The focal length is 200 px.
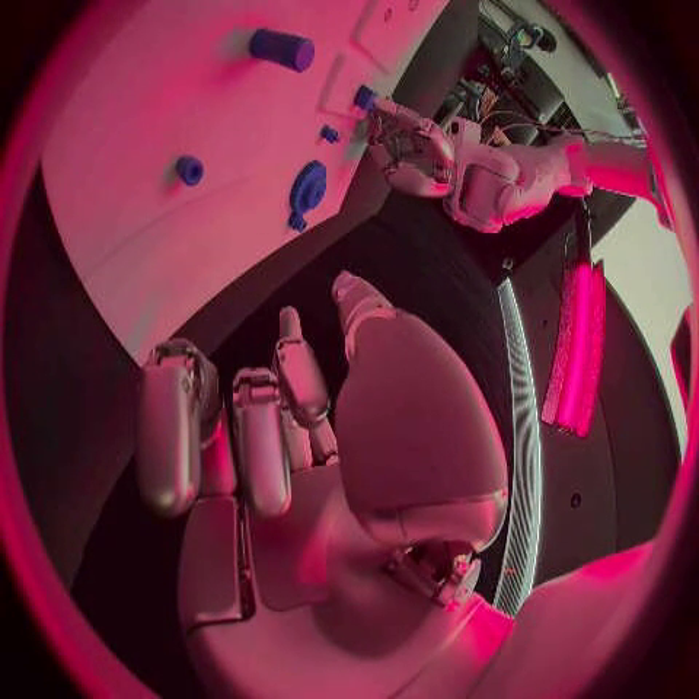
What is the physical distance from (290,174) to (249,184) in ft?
0.192

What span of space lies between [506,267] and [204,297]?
273.3 centimetres

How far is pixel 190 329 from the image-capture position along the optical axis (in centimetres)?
18.8

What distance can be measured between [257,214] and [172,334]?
0.445 feet

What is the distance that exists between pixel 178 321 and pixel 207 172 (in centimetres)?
12.5

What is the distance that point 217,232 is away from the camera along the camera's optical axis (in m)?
0.143

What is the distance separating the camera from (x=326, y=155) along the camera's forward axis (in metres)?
0.206

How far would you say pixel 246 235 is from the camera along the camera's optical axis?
0.609ft

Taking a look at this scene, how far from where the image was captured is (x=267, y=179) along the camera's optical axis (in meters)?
0.156

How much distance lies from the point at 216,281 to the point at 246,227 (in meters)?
0.058

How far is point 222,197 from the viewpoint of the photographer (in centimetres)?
12.3

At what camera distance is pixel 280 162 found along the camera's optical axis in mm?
153

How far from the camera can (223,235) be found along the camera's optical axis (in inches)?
6.02

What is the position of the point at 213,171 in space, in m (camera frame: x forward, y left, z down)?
(0.098, 0.093, -0.101)

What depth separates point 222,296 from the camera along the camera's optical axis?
8.58 inches

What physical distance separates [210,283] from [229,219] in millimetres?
62

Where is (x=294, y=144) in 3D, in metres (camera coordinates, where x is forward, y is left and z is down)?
(0.151, 0.050, -0.164)

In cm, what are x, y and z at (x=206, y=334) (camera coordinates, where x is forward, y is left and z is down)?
(22.9, 19.0, -1.7)
